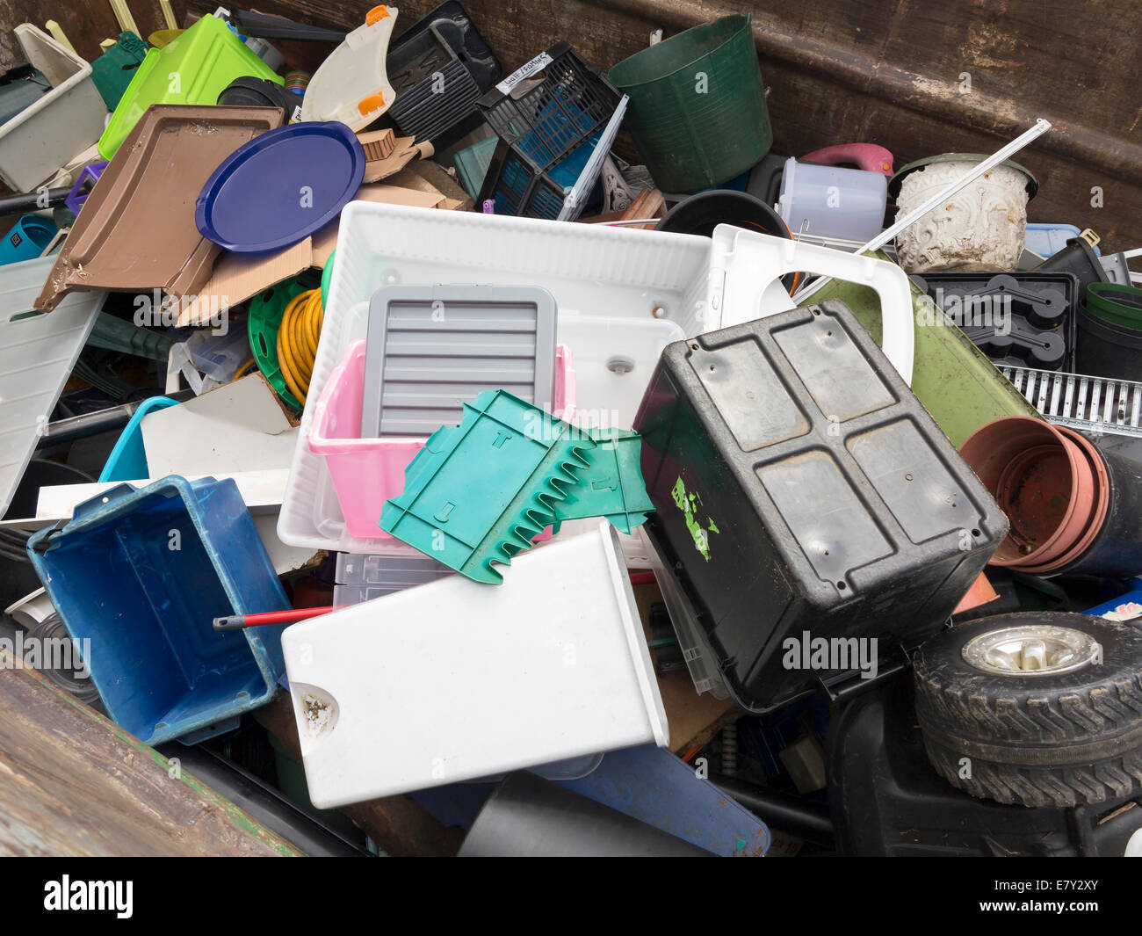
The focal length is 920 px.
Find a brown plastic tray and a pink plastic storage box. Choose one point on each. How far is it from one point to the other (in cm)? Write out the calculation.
Brown plastic tray: pixel (155, 205), depth: about 174.1 cm
Pink plastic storage box: pixel (385, 455), depth: about 119.8 cm
Gap across the image: about 72.7 cm
Depth gap = 174.1 - 119.8 = 54.3 cm
Distance = sqrt(gap across the image^2 + depth gap^2) = sqrt(72.7^2 + 54.3^2) = 90.7 cm
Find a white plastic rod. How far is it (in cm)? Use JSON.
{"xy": [940, 199], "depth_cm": 153.7}
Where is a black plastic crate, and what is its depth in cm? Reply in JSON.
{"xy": [806, 499], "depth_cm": 101.5}
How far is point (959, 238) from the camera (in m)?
1.626
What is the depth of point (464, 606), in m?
1.103
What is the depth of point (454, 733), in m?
1.078
